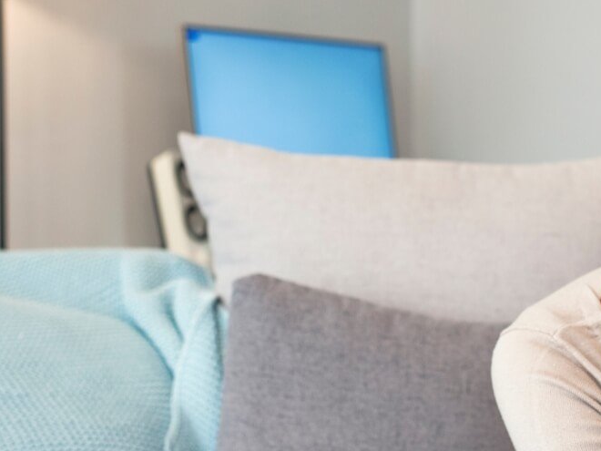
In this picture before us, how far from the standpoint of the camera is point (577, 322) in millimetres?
1230

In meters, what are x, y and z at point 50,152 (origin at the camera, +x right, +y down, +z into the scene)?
(-0.56, -0.16, 2.85)

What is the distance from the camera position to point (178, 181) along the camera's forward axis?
2790 mm

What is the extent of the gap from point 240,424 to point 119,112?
1676mm

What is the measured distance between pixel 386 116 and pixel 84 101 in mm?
801

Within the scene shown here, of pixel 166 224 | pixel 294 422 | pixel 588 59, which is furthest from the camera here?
pixel 588 59

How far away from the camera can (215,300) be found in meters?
1.66

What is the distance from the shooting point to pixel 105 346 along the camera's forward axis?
1.60 metres

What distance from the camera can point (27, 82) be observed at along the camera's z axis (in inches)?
110

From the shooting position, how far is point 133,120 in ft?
9.92

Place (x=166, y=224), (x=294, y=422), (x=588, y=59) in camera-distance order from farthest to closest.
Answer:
(x=588, y=59)
(x=166, y=224)
(x=294, y=422)

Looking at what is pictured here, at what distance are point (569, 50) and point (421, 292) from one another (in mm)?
2066

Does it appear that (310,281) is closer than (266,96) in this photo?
Yes

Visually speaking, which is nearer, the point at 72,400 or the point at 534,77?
the point at 72,400

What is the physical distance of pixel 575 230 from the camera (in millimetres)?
1595

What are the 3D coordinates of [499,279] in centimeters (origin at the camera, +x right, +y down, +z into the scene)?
(26, 7, 158)

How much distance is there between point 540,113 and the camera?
358 centimetres

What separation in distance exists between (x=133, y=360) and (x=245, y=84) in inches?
58.9

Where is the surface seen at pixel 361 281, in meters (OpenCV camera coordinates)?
(0.08, 0.07, 1.60)

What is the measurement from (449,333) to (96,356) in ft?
1.47

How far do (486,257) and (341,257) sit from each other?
0.19 m

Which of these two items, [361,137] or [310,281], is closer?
[310,281]

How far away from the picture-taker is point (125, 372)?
1.58 metres
